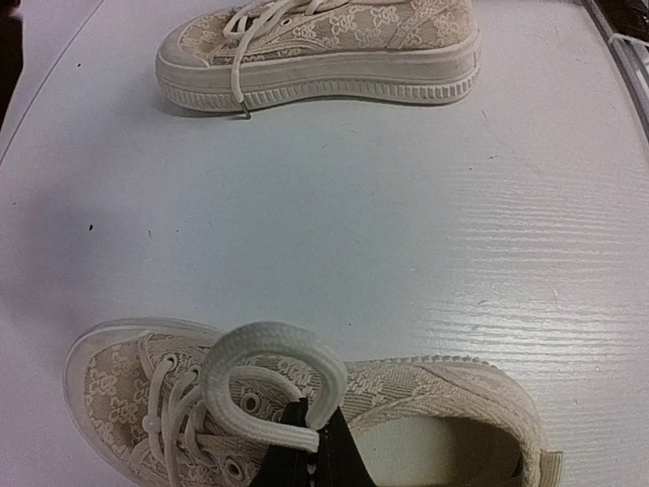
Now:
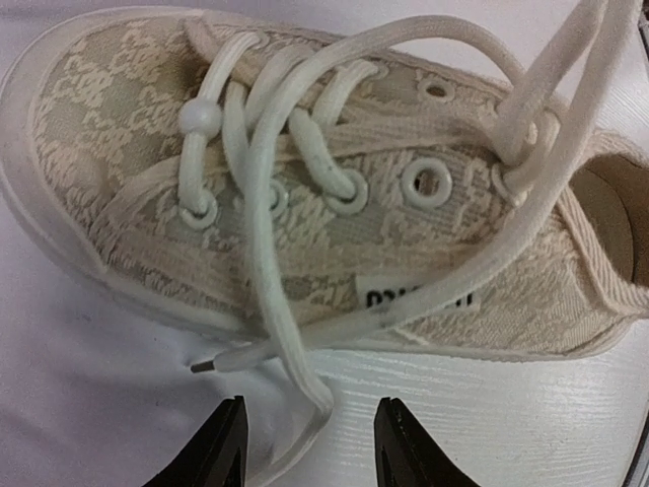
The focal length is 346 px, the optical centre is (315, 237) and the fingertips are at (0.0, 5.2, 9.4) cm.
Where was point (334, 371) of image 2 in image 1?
out of view
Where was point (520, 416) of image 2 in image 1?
out of view
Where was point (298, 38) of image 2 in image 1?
[190, 359]
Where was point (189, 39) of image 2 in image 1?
[140, 361]
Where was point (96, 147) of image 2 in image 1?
[121, 417]
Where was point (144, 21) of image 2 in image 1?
[118, 346]
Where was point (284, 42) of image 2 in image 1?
[183, 364]
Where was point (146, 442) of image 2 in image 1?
out of view
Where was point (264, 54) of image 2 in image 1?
[173, 377]
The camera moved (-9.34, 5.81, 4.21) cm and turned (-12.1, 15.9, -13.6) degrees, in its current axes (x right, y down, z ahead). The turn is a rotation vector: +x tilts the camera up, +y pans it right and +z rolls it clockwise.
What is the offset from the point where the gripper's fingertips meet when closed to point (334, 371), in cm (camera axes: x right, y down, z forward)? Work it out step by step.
Same point in image 1: out of view, so can't triangulate
Depth by eye ≈ 11.8 cm
Right of the camera ≈ 0.7 cm
Down from the camera ≈ 4.8 cm
From the fingertips = (right, down, depth) - fingertips = (0.7, 4.8, 11.8) - (0.0, 5.2, 9.4) = (0.7, -0.4, 2.4) cm
Between the fingers? no
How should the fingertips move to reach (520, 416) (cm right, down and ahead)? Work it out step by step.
Same point in image 1: out of view, so can't triangulate
Depth by eye ≈ 12.7 cm
Right of the camera ≈ 9.6 cm
Down from the camera ≈ 8.4 cm
From the fingertips = (right, down, depth) - fingertips = (9.6, 8.4, 12.7) - (0.0, 5.2, 9.4) = (9.6, 3.2, 3.3) cm
Between the fingers? no
